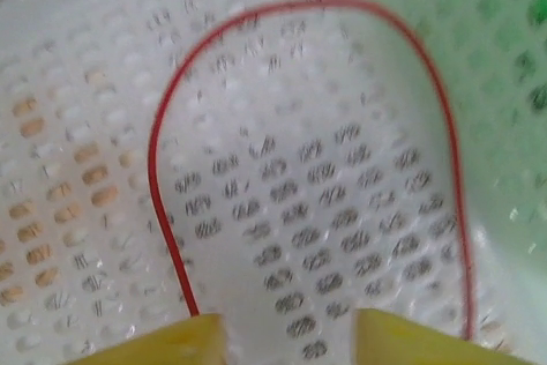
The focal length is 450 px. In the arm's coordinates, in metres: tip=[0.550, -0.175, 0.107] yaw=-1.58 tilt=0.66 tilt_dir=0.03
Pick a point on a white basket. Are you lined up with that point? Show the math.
White basket: pixel (10, 30)
Going straight down, the gripper lands at: (295, 303)
Offset right in the picture ≈ -0.113 m
Offset up in the picture ≈ 0.107 m
Picture right, in the arm's axes = (cos(yaw), sin(yaw)) = (cos(-1.58), sin(-1.58)) = (-0.009, -1.000)
Picture up, in the arm's axes = (-sin(yaw), cos(yaw)) = (1.000, -0.009)
Move = offset right * picture right + offset up * picture up = -0.113 * (-0.009, -1.000) + 0.107 * (1.000, -0.009) = (0.108, 0.112) m
New position = tip + move = (0.550, -0.175) + (0.108, 0.112) = (0.658, -0.063) m
Distance to move = sqrt(0.108^2 + 0.112^2) = 0.156 m
Lined up (within 0.02 m)? 0.156 >= 0.02, so no
